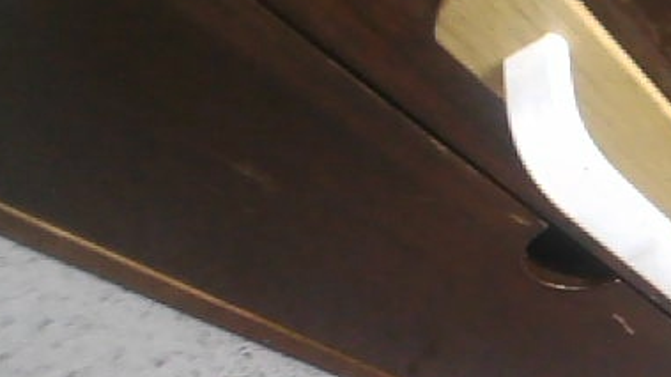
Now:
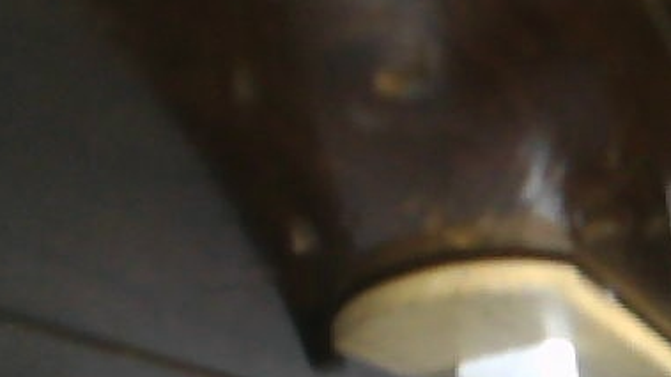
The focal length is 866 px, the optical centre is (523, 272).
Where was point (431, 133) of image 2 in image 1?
out of view
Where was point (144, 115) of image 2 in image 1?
out of view
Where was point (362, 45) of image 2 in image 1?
out of view
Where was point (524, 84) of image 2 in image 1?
out of view
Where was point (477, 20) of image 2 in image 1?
out of view
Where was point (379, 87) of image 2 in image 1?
out of view
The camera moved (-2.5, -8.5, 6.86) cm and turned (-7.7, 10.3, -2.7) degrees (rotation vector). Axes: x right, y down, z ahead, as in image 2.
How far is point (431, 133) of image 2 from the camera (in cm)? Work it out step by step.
In image 1: out of view, so can't triangulate
Estimated depth ≈ 7.7 cm
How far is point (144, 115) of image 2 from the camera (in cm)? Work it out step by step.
In image 1: out of view, so can't triangulate
Estimated depth ≈ 6.9 cm
